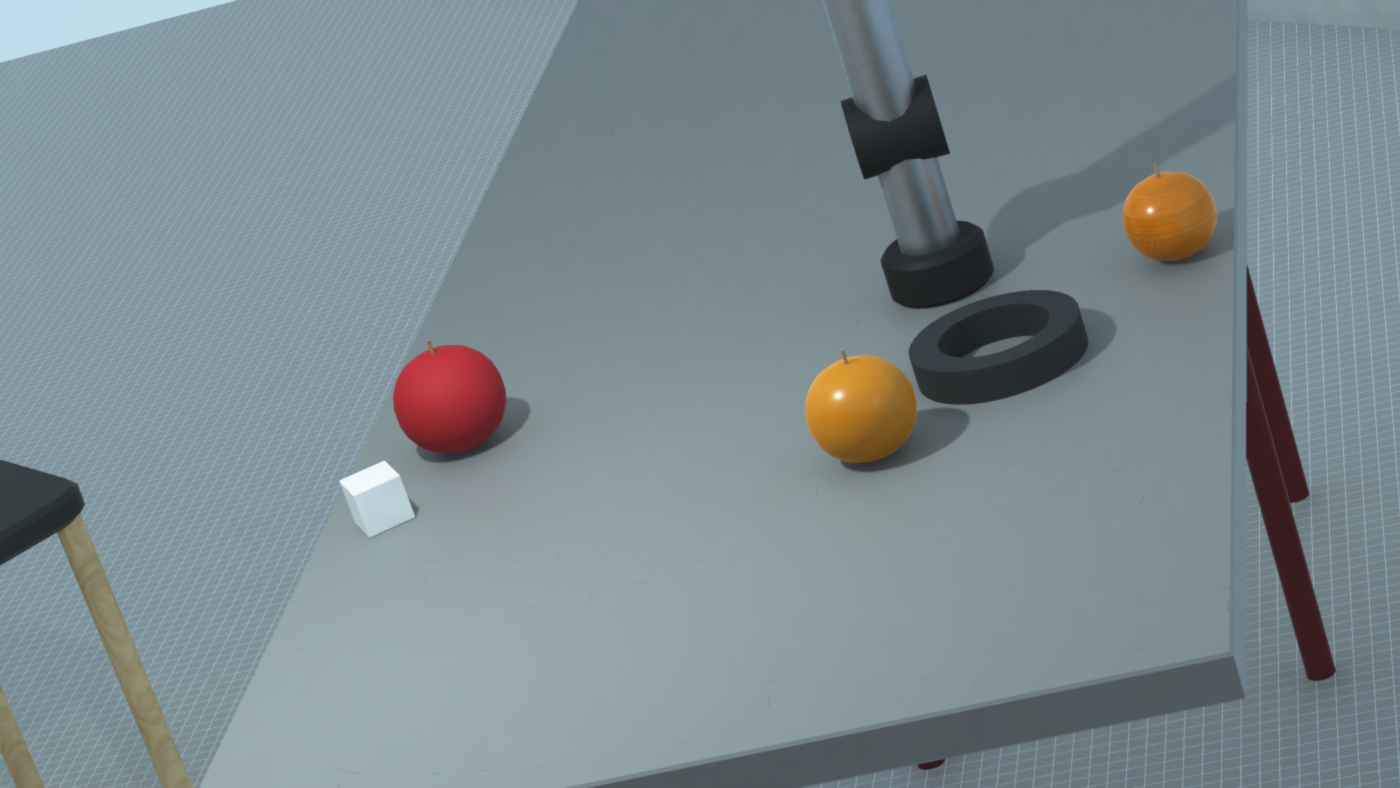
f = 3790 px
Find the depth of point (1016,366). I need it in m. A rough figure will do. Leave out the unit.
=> 2.4
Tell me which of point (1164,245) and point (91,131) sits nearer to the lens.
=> point (1164,245)
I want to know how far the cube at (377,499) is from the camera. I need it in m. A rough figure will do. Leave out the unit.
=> 2.5
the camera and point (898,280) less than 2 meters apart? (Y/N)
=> N
